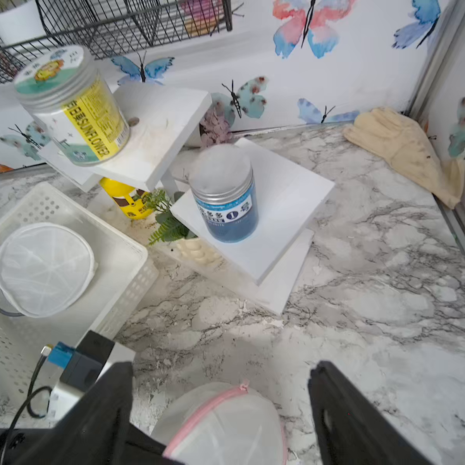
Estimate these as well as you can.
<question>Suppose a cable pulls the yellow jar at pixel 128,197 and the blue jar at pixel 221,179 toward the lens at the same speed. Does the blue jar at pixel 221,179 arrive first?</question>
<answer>yes</answer>
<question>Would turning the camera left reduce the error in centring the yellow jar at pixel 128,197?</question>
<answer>yes</answer>
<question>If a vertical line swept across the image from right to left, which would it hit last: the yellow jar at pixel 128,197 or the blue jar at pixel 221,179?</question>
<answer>the yellow jar</answer>
